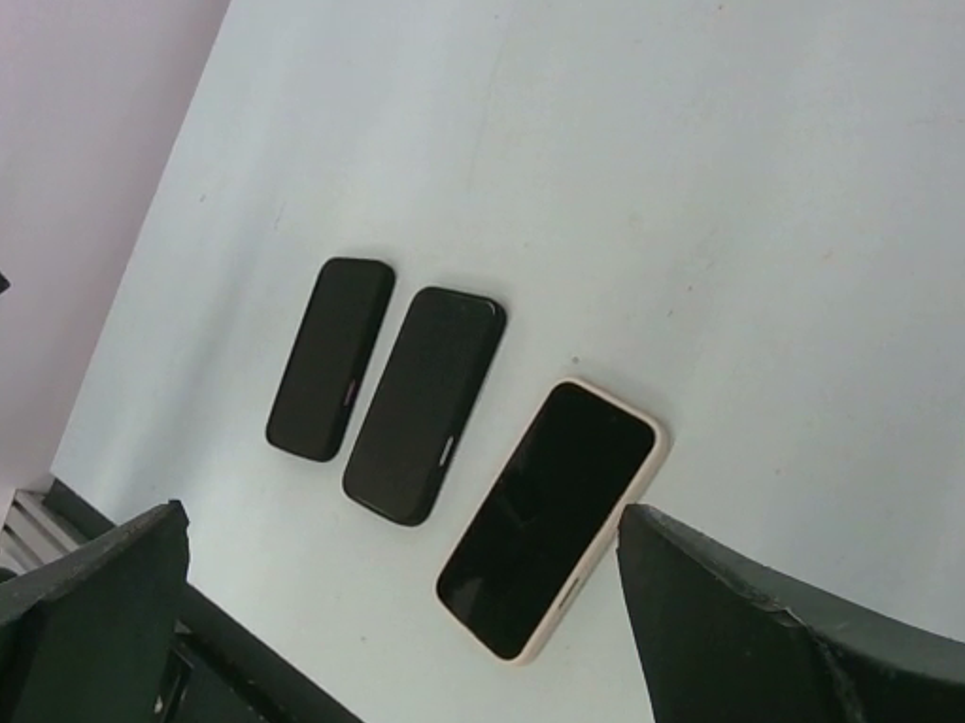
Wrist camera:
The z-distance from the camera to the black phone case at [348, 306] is 0.536 m.
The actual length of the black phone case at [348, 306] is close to 0.148 m.
